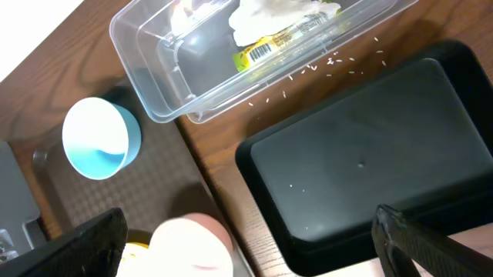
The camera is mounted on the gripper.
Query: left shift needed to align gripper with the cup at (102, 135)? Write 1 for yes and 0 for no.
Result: 1
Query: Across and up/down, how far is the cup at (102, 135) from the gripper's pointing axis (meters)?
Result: Left by 0.233 m, down by 0.094 m
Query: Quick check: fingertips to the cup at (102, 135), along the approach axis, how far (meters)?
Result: About 0.295 m
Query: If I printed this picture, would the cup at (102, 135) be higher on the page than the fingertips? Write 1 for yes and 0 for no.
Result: 1
